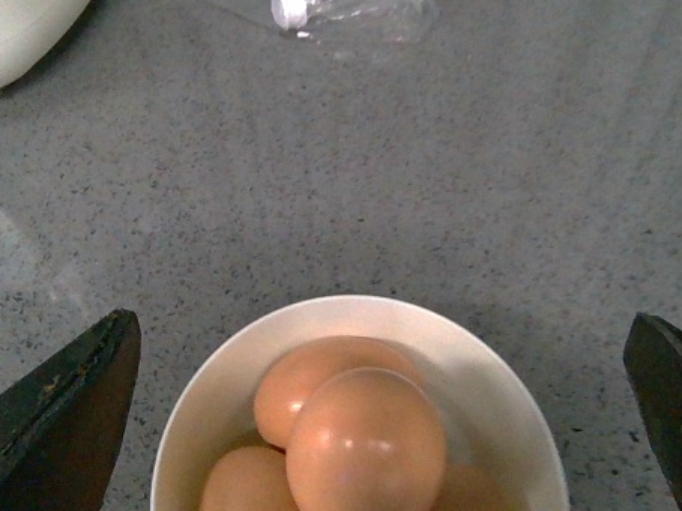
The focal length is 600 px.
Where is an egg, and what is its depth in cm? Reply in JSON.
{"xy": [365, 445], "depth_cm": 14.5}
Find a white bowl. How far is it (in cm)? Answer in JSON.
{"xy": [496, 426], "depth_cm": 19.1}
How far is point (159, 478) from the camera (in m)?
0.170
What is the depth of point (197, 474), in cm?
18.1
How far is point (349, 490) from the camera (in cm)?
14.6
